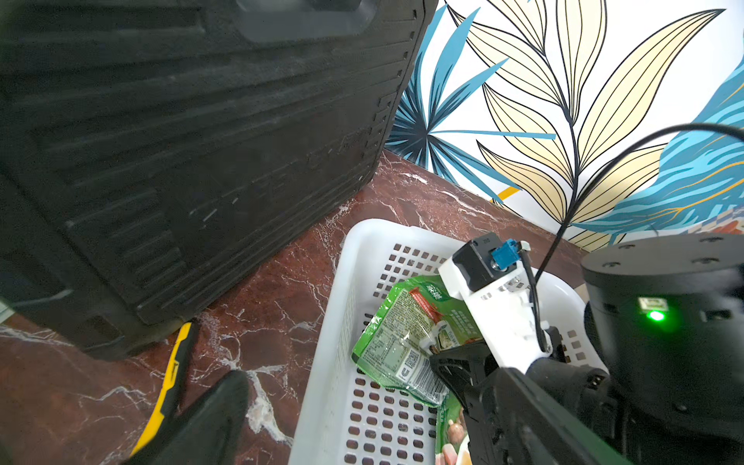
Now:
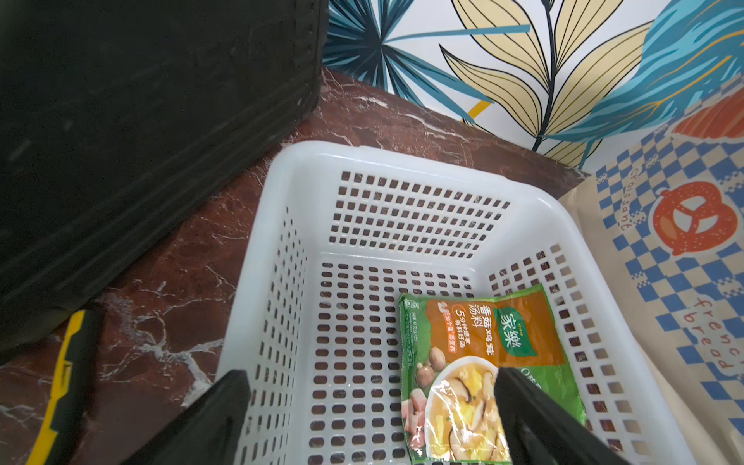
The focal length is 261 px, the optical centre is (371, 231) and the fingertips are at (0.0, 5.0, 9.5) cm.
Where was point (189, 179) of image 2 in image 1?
[278, 232]
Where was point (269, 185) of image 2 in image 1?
[345, 250]
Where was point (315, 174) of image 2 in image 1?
[374, 243]
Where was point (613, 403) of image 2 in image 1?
out of view
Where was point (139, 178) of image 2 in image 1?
[253, 232]
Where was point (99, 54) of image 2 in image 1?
[263, 161]
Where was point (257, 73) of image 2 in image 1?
[339, 162]
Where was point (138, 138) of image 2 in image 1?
[263, 206]
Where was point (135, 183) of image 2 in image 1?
[250, 235]
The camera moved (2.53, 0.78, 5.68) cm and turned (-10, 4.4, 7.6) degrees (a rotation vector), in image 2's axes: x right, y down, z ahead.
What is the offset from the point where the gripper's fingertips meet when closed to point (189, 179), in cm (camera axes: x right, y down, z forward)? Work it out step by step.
Match in image 1: (278, 232)
Lens distortion: small
Corrected for the turn = (278, 232) rotated by (10, -4.4, -7.6) degrees = (252, 200)
Parallax in x = 252 - 189 = 63 px
Pixels from centre = 252 - 371 = -119 px
Depth = (focal length * move right - pixels from centre * move ahead) / parallax = (261 * 2.53 - (-119) * 5.68) / 63 = (660.33 - (-675.92)) / 63 = 1336.25 / 63 = 21.2 cm
Right of the camera ≈ -14.8 cm
Down from the camera ≈ -4.0 cm
From the fingertips = (right, down, depth) - fingertips = (-14.8, -4.0, 21.2) - (0.0, 5.0, 9.5) = (-14.8, -9.0, 11.7) cm
Between the fingers? no
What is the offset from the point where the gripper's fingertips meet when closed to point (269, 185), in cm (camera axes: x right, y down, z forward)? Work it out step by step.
Match in image 1: (345, 250)
Lens distortion: small
Corrected for the turn = (345, 250) rotated by (10, -4.4, -7.6) degrees = (324, 209)
Parallax in x = 324 - 269 = 55 px
Pixels from centre = 324 - 371 = -47 px
Depth = (focal length * move right - pixels from centre * move ahead) / parallax = (261 * 2.53 - (-47) * 5.68) / 55 = (660.33 - (-266.96)) / 55 = 927.29 / 55 = 16.9 cm
Right of the camera ≈ -6.6 cm
Down from the camera ≈ -2.8 cm
From the fingertips = (right, down, depth) - fingertips = (-6.6, -2.8, 16.9) - (0.0, 5.0, 9.5) = (-6.6, -7.8, 7.4) cm
Between the fingers? no
